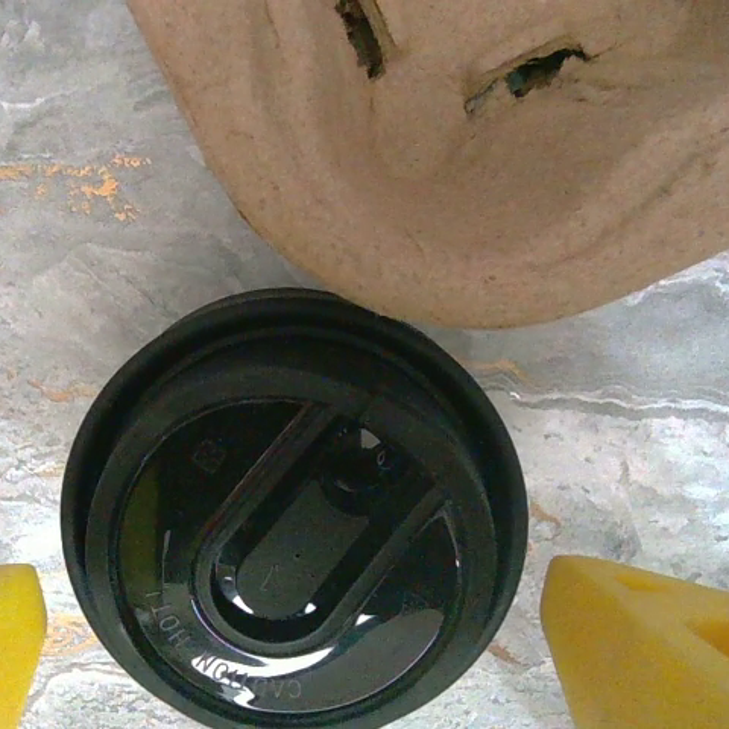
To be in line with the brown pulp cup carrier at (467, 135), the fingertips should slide 3.0 cm to the right.
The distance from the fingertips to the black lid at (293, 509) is 1.3 cm.
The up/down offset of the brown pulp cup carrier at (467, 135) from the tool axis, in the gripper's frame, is 6.4 cm up.
